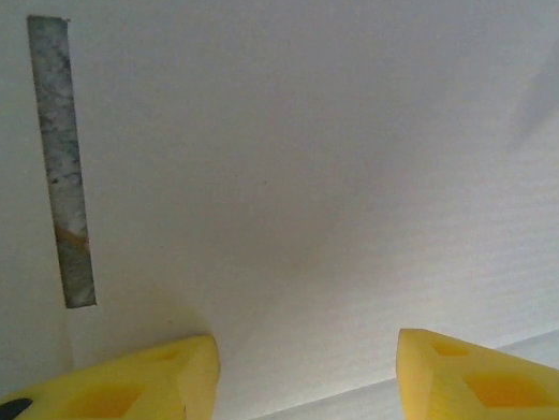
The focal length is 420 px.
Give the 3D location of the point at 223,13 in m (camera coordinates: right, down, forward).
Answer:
(-0.009, -0.033, 0.069)

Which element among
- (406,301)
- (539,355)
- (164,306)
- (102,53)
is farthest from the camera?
(539,355)

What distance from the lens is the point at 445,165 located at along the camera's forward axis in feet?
0.323

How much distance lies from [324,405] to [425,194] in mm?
62

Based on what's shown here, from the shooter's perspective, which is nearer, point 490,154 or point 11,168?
point 11,168

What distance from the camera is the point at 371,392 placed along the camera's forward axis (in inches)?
4.69

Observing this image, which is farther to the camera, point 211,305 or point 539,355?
point 539,355

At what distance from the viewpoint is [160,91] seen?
7.0cm

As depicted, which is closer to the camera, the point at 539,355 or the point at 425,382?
the point at 425,382

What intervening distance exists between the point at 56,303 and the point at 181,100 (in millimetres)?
42

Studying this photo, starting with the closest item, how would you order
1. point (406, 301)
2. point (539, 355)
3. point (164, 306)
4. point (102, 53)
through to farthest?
point (102, 53), point (164, 306), point (406, 301), point (539, 355)

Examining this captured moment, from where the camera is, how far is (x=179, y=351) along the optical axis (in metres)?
0.081

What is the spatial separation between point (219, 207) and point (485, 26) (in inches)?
2.71

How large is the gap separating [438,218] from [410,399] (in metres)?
0.043

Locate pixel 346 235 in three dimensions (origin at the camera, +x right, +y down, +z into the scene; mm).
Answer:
(15, 6, 94)

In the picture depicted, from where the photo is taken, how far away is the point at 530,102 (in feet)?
0.332

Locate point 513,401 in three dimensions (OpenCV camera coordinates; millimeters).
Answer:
(39, 32, 70)

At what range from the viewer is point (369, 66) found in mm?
81

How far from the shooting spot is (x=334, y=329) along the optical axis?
4.10 inches

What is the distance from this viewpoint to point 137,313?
8.4 centimetres

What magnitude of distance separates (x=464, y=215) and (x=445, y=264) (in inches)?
0.57

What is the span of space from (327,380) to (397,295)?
1.13 inches

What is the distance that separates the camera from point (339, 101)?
0.268 ft
